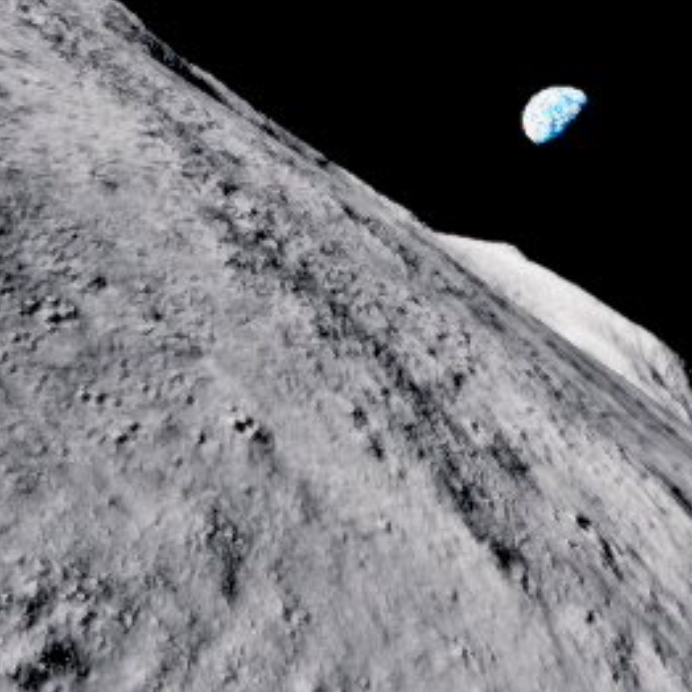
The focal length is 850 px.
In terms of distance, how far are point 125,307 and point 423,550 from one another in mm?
8080

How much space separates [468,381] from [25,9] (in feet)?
133

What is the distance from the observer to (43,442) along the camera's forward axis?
13.5 meters

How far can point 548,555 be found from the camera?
2112cm

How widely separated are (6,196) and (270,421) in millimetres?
8244

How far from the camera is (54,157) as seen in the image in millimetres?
25648

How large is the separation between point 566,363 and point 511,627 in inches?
2062

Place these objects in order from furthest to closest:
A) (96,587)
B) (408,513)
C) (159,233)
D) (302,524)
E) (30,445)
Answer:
(159,233) → (408,513) → (302,524) → (30,445) → (96,587)

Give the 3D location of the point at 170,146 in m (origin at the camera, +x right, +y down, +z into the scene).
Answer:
(-7.86, -9.28, 39.27)

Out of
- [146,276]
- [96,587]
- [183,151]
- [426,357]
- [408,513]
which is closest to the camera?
[96,587]

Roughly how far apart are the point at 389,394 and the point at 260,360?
5.14m

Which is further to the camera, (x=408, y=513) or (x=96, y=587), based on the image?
(x=408, y=513)

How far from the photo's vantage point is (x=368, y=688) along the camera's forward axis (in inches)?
510

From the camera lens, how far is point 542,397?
40.5m

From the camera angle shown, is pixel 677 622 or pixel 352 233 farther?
pixel 352 233

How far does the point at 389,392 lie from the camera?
996 inches

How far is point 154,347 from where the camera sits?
60.2 ft

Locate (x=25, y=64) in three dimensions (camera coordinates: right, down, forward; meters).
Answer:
(-13.12, -11.84, 35.92)

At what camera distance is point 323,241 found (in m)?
41.8

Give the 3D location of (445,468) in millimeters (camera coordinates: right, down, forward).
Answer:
(2649, 2991, 22313)

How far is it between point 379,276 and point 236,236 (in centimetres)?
1323

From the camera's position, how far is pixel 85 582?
38.0 feet

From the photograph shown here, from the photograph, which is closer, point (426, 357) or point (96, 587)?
point (96, 587)
